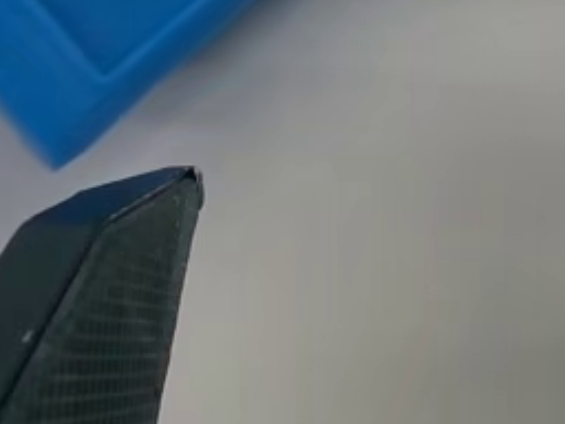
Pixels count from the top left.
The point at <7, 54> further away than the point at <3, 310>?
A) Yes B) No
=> A
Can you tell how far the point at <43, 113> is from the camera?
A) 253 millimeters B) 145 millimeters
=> B
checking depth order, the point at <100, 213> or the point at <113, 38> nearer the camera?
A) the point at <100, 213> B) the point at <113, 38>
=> A
